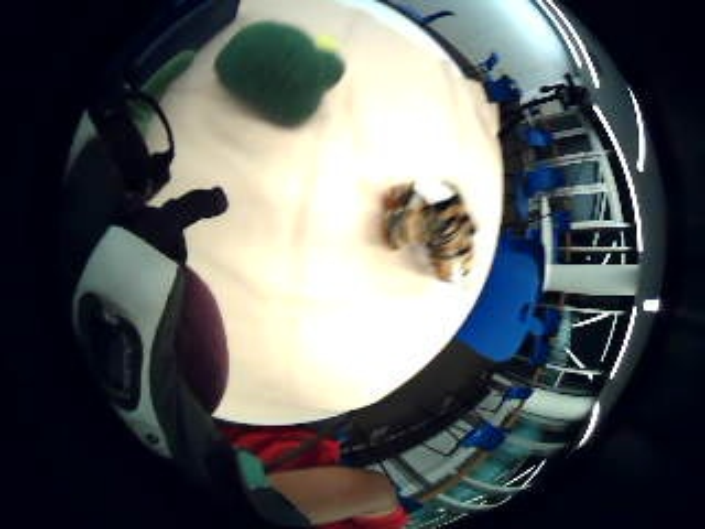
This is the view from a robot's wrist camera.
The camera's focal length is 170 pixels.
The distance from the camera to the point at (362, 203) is 8.0 inches.
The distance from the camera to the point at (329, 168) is 7.2 inches.
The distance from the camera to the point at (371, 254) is 8.4 inches.
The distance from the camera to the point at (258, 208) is 5.9 inches.
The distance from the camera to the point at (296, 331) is 6.9 inches.
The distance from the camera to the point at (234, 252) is 5.5 inches.
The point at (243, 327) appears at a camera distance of 5.8 inches.
